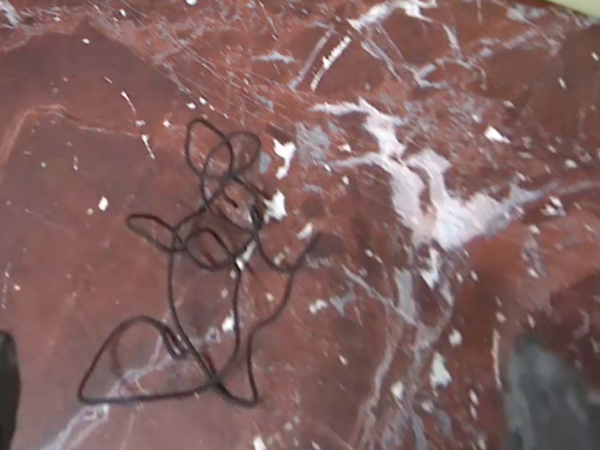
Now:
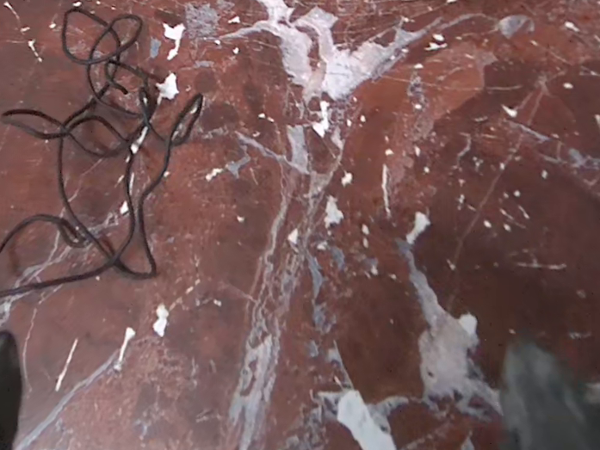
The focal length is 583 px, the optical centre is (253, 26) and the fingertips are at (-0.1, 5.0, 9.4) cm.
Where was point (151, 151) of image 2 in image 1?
[256, 270]
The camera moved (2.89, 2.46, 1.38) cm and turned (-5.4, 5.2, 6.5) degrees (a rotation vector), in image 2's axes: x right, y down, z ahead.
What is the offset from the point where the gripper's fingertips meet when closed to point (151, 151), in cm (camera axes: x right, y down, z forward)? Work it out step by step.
In image 1: (256, 270)
Lens distortion: small
With the camera's turn undone = (256, 270) rotated by (5.4, -5.2, -6.5) degrees = (228, 209)
Parallax in x = 228 - 151 = 77 px
Pixels from centre = 228 - 253 = -25 px
Depth = (focal length * move right - pixels from centre * move ahead) / parallax = (583 * 2.89 - (-25) * 1.38) / 77 = (1684.87 - (-34.5)) / 77 = 1719.37 / 77 = 22.3 cm
Right of the camera ~ -3.9 cm
Down from the camera ~ 4.4 cm
From the fingertips = (right, down, depth) - fingertips = (-3.9, 4.4, 22.3) - (-0.1, 5.0, 9.4) = (-3.8, -0.6, 12.9) cm
Between the fingers? no
